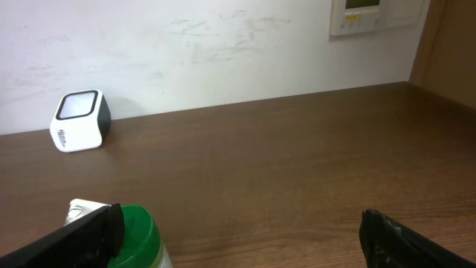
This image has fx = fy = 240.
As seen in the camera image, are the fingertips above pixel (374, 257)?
Yes

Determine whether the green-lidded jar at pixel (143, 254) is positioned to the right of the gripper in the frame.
No

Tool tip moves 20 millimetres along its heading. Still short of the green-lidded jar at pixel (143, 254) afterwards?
Yes

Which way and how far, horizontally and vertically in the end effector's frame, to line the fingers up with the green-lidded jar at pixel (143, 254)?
73 millimetres left, 94 millimetres down

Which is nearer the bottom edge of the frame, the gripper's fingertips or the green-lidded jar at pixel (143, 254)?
The green-lidded jar at pixel (143, 254)

